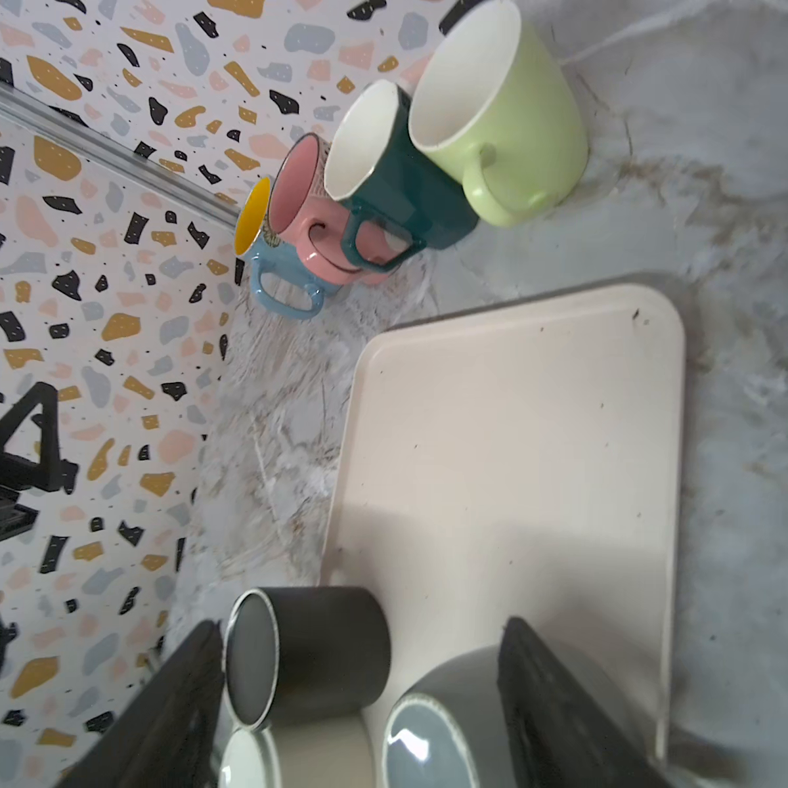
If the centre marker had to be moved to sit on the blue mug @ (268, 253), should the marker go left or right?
Left.

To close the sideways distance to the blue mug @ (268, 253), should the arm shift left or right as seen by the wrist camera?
Left.

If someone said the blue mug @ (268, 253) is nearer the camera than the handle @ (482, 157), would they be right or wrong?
Wrong.

